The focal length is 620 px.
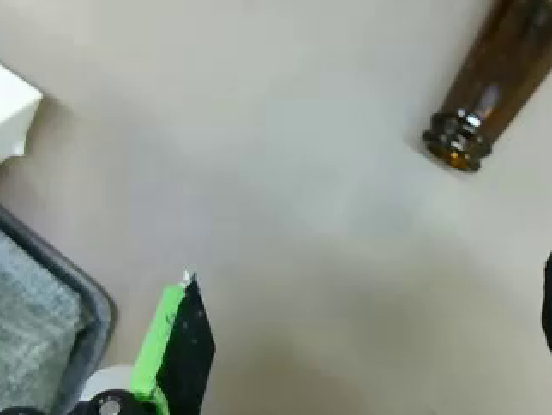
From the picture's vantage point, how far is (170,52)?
25.1 cm

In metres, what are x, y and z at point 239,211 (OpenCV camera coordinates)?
(-0.015, 0.002, 0.252)

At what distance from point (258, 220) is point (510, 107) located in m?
0.108

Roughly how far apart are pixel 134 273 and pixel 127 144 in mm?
52

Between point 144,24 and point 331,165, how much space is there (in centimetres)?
9.8

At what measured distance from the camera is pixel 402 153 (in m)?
0.252

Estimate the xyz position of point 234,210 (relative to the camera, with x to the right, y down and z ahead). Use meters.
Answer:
(-0.017, 0.001, 0.252)

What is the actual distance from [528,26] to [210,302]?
0.166 metres

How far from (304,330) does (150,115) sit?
0.107 meters

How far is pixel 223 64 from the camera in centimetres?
25.1

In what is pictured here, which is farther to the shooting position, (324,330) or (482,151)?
(324,330)

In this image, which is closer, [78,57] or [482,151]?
[482,151]

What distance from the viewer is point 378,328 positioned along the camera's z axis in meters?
0.253

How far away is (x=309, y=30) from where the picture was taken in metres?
0.251

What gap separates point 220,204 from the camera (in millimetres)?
252

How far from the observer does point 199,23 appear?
0.251 m

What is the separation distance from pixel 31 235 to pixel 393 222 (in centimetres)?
15.0

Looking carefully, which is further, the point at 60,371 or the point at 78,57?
the point at 78,57

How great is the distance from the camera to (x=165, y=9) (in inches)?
9.86

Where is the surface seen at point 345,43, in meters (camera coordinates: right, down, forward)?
(0.028, -0.067, 0.251)

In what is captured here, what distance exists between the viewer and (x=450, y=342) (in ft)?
0.829
